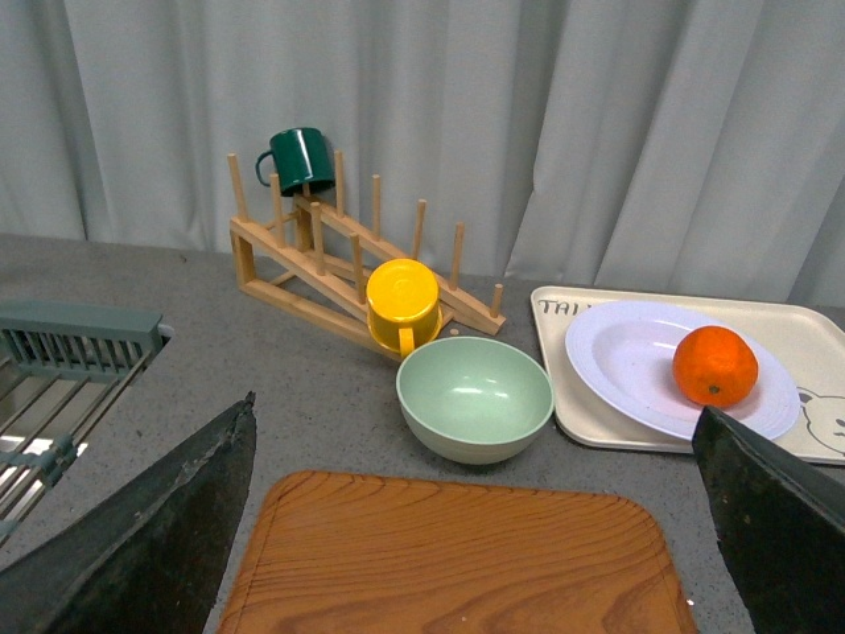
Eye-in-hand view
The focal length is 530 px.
What is the projected distance from the fingertips to the wooden board at (350, 554) along the approach direction?
(a) 102 millimetres
(b) 162 millimetres
(c) 64 millimetres
(d) 257 millimetres
(b) 162 millimetres
You're trying to reach the wooden board at (350, 554). Move left or right?
(a) right
(b) left
(b) left
Up or down, going by the wrist camera, to point the end effector at the wooden board at (350, 554)?
(a) down
(b) up
(a) down
